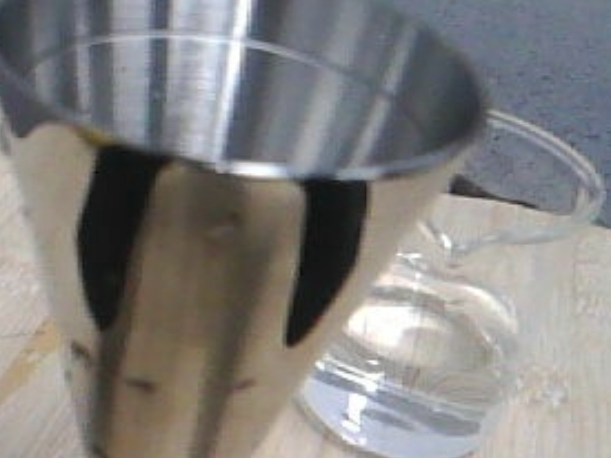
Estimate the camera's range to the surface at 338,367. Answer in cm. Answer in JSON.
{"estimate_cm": 25.1}

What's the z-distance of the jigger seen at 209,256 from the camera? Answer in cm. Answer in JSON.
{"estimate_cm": 8.8}

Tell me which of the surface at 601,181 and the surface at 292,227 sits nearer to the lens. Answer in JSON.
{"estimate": "surface at 292,227"}

